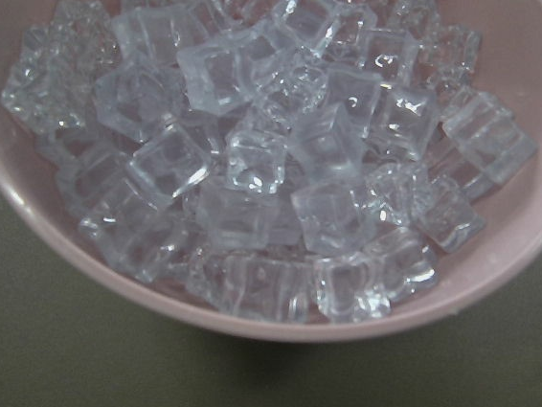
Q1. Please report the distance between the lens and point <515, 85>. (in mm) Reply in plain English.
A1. 177 mm.

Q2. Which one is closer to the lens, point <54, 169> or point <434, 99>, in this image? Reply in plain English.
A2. Point <54, 169> is nearer.

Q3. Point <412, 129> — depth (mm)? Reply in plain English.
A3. 184 mm or so.

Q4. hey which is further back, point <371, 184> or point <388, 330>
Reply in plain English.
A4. Point <371, 184> is farther.

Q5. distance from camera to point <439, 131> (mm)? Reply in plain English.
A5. It's roughly 186 mm from the lens.

